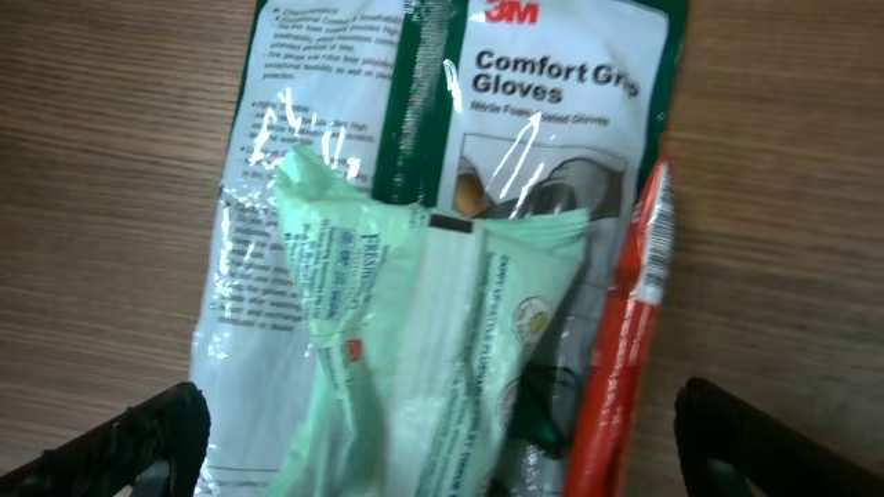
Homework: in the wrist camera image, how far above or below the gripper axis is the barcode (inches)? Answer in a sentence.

For the arm to point straight at the barcode, its up/down shift in the gripper's own frame is 1.1 inches up.

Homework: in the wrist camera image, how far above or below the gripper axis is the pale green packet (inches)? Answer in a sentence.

For the arm to point straight at the pale green packet, its up/down shift in the gripper's own frame is 0.8 inches up.

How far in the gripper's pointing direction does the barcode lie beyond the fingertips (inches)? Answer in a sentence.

Depth-wise, along the approach, the barcode lies in front of the fingers by 0.9 inches.

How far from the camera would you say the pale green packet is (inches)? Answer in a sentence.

Seen from the camera, the pale green packet lies at a depth of 4.0 inches.

